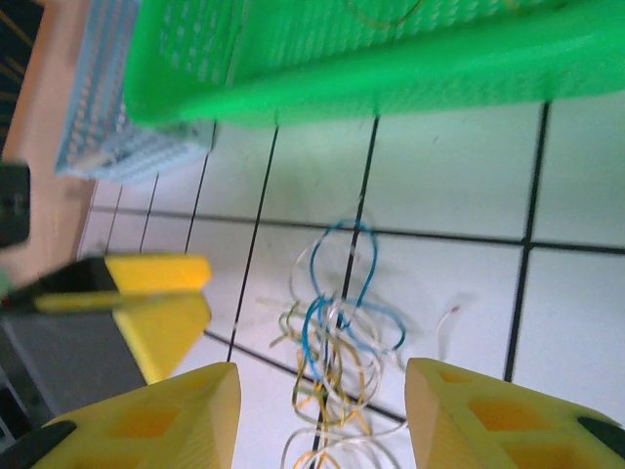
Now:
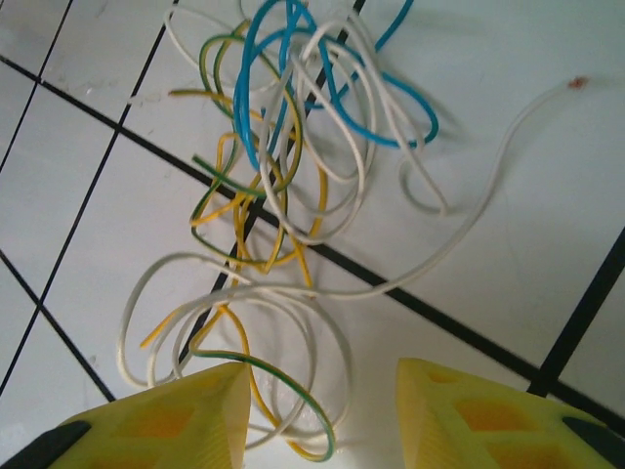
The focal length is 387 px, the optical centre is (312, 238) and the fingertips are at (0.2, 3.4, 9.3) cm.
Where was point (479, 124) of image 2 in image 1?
[423, 324]
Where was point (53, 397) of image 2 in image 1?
out of view
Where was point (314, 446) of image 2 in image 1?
out of view
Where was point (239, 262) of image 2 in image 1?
[325, 424]
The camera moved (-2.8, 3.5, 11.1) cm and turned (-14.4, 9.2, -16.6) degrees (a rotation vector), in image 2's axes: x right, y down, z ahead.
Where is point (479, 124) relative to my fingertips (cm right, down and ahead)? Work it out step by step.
In image 1: (423, 324)
Lens distortion: small
With the camera's turn undone = (423, 324) rotated by (14.4, -9.2, 16.6) degrees = (343, 243)
Disparity in x = 343 − 479 = -136 px
Pixels from centre = 343 − 312 = 31 px
Depth = (focal length × move right − pixels from centre × move ahead) / disparity = (387 × (-2.8) − 31 × 11.1) / (-136) = (-1083.6 − 344.1) / (-136) = -1427.7 / (-136) = 10.5 cm
Right of the camera = (x − centre x) × depth / focal length = (479 − 312) × 10.5 / 387 = 4.5 cm
Down from the camera = (y − centre y) × depth / focal length = (124 − 238) × 10.5 / 387 = -3.1 cm
From the fingertips = (right, down, depth) − fingertips = (4.5, -3.1, 10.5) − (0.2, 3.4, 9.3) = (4.3, -6.5, 1.2) cm
Between the fingers? no
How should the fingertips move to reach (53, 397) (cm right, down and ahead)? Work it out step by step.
In image 1: out of view, so can't triangulate
Depth ≈ 17.9 cm
Right of the camera = (x − centre x) × depth / focal length = (53 − 312) × 17.9 / 387 = -12.0 cm
Down from the camera = (y − centre y) × depth / focal length = (397 − 238) × 17.9 / 387 = 7.4 cm
From the fingertips = (right, down, depth) − fingertips = (-12.0, 7.4, 17.9) − (0.2, 3.4, 9.3) = (-12.2, 4.0, 8.6) cm
Between the fingers? no
